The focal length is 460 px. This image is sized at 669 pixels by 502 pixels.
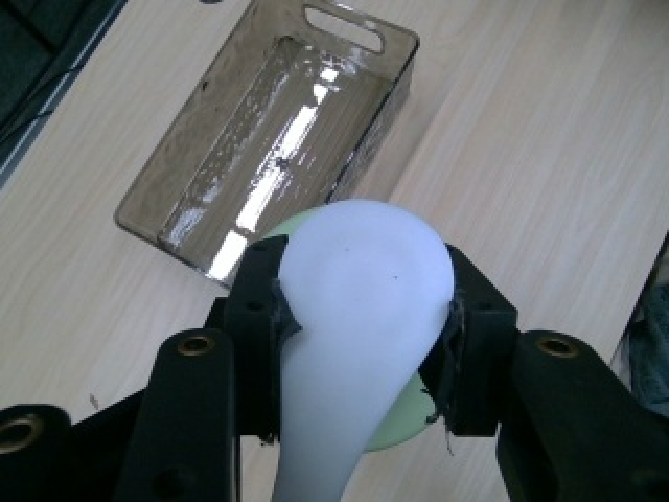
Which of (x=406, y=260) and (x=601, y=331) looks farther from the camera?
(x=601, y=331)

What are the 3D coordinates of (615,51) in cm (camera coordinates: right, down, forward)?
(27.0, -19.2, 44.9)

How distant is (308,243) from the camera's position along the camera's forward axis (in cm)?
9.5

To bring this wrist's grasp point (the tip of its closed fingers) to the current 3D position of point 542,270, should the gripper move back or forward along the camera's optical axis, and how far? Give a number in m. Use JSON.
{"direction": "forward", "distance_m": 0.295}

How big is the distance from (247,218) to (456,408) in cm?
37.5

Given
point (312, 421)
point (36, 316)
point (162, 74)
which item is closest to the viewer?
point (312, 421)

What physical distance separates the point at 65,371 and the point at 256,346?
431 millimetres

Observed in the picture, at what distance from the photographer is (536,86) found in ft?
1.47

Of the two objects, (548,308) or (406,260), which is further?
(548,308)

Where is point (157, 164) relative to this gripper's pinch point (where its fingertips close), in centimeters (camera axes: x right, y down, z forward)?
(-15.6, -8.3, 27.0)

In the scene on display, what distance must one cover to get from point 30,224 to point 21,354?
132mm

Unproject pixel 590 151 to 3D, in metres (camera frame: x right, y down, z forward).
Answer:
(0.235, -0.091, 0.429)

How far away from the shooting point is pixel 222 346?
71 mm

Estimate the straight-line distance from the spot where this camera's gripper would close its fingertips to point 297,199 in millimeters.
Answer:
333

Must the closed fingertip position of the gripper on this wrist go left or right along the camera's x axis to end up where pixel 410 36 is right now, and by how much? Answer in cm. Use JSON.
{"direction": "right", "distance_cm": 6.0}

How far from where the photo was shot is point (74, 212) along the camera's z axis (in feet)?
1.49

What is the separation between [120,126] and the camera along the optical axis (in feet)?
1.54

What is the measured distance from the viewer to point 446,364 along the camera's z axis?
8.5 centimetres

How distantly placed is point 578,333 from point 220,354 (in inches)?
15.77

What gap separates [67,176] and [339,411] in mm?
487

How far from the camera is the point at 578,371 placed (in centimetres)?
6.8

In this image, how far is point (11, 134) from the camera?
1.18 metres

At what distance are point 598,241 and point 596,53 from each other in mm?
188

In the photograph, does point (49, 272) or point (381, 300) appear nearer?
point (381, 300)

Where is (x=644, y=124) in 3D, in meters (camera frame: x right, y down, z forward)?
(0.285, -0.117, 0.432)

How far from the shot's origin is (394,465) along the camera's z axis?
1.258 feet

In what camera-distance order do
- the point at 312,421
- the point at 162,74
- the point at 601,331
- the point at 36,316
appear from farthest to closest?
the point at 162,74 → the point at 36,316 → the point at 601,331 → the point at 312,421
